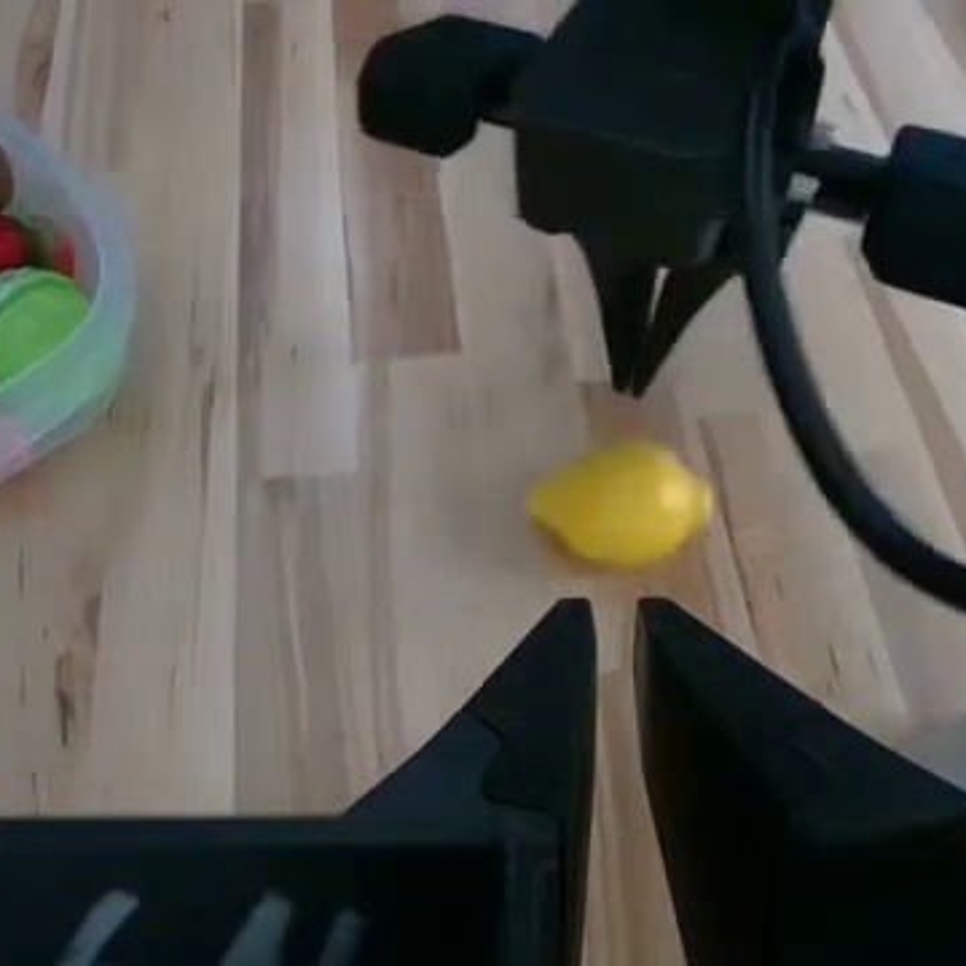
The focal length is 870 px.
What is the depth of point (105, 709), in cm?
27.3
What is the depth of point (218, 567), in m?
0.299
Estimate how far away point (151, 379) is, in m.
0.333
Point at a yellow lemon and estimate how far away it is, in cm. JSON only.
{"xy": [623, 505], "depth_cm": 29.3}
